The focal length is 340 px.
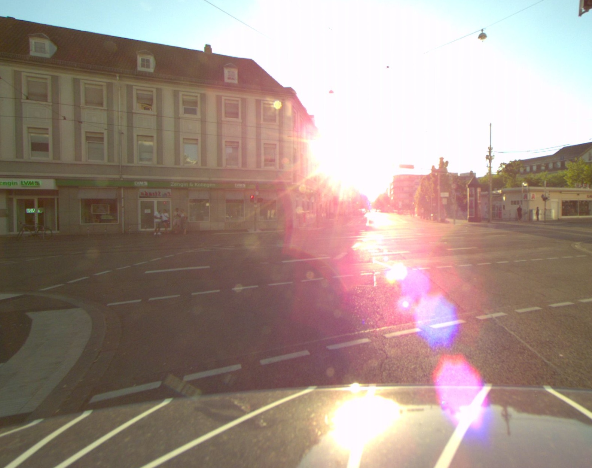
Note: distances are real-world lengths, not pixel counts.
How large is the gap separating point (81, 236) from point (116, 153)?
5.97m

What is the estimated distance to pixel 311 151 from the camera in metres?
37.9

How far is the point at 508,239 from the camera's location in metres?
15.6

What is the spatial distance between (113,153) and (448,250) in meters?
24.1

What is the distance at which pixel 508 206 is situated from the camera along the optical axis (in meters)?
38.0

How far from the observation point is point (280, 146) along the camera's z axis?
1141 inches

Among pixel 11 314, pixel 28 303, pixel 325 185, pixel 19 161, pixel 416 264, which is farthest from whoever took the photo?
pixel 325 185

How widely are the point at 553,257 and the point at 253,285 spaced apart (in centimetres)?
967

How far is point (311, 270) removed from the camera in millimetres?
9431

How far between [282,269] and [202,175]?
19.9 meters

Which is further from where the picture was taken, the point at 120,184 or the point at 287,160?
the point at 287,160

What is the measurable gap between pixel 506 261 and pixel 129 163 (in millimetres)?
25745

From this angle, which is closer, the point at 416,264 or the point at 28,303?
the point at 28,303

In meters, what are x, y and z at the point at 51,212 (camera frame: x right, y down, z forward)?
(-16.38, -1.62, 28.33)

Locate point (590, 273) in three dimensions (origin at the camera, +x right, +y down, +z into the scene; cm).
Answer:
(752, 106, 735)

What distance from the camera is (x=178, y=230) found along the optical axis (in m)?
25.8

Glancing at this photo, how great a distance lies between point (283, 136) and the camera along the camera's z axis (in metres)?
28.9

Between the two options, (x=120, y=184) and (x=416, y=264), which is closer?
(x=416, y=264)

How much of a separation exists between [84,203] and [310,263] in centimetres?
2241

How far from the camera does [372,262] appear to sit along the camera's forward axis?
10.2 metres

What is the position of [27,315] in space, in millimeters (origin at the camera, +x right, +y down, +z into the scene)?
(-4360, 1345, 7077)

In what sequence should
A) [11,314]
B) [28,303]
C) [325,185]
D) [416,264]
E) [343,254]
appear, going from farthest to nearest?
[325,185], [343,254], [416,264], [28,303], [11,314]

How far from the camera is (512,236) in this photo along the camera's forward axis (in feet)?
55.8
